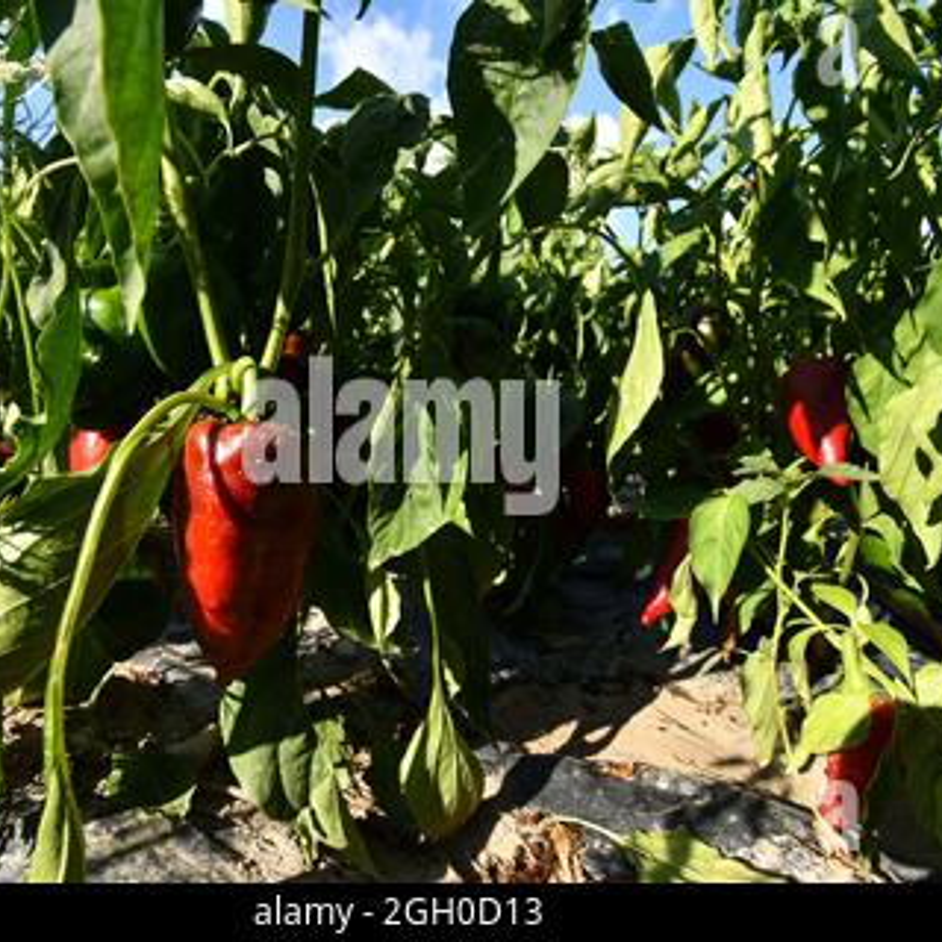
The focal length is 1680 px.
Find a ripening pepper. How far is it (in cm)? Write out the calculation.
Pixel: (239, 543)
Opposite edges: (234, 422), (245, 672)
Span in pixels = sqrt((245 - 234)^2 + (672 - 422)^2) = 250 px
True span: about 10.9 cm
Depth = focal length * true span / span in pixels = 1680 * 10.9 / 250 = 73.2 cm
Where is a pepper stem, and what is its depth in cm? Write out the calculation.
Pixel: (192, 245)
Opposite edges: (166, 128), (222, 363)
Span in pixels = sqrt((222 - 166)^2 + (363 - 128)^2) = 242 px
True span: about 10.6 cm
Depth = focal length * true span / span in pixels = 1680 * 10.6 / 242 = 73.6 cm
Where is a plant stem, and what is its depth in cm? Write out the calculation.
Pixel: (295, 195)
Opposite edges: (275, 369), (316, 10)
Span in pixels = sqrt((316 - 275)^2 + (369 - 10)^2) = 361 px
True span: about 16.2 cm
Depth = focal length * true span / span in pixels = 1680 * 16.2 / 361 = 75.4 cm
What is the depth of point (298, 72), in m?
0.749
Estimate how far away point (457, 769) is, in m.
0.871
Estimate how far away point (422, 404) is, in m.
0.803
